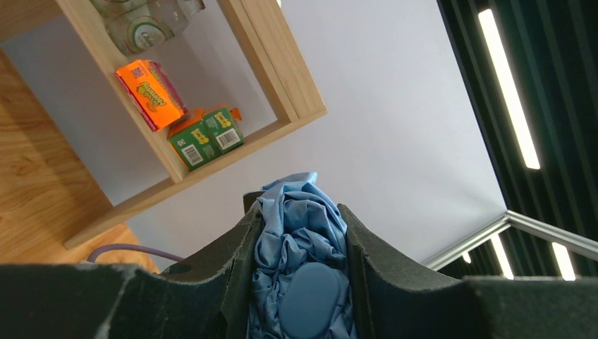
- What is the true 3D distance from point column 477, row 40 to point column 330, row 112? No need to be exact.
- 1899 millimetres
- Please compute the straight-line distance between point column 216, row 204 and point column 340, row 143. No need to be exact.
- 353 millimetres
- What's the distance between point column 39, row 80 and point column 12, row 173? No need to be exact.
- 267 millimetres
- Of point column 55, row 83 and point column 477, row 40, which has the smaller depth?
- point column 55, row 83
- Looking at this photo, what's the depth of point column 340, row 143? No need to be exact.
- 796 millimetres
- Is point column 12, row 173 set back farther from the camera than point column 330, row 112?
- no
